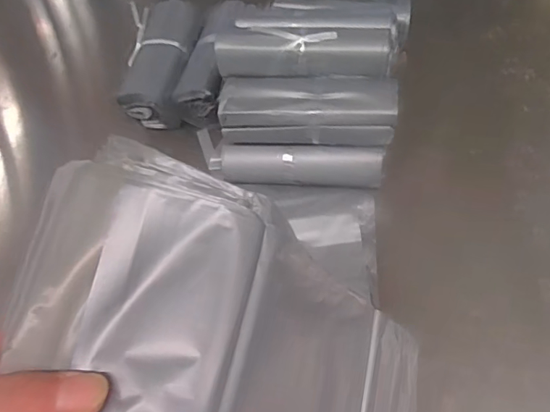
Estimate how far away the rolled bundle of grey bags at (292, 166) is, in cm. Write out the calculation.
Endpoints: (219, 163), (382, 168)
Actual size ≈ 23.5 cm
Size in pixels = √((382 − 219)² + (168 − 163)²) = 163 px
Focal length ≈ 470 px
Depth = focal length × actual size ÷ size in pixels = 470 × 23.5 ÷ 163 = 67.8 cm
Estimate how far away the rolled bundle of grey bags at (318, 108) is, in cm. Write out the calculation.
Endpoints: (217, 113), (397, 111)
Actual size ≈ 24.8 cm
Size in pixels = √((397 − 217)² + (113 − 111)²) = 180 px
Depth = focal length × actual size ÷ size in pixels = 470 × 24.8 ÷ 180 = 64.8 cm
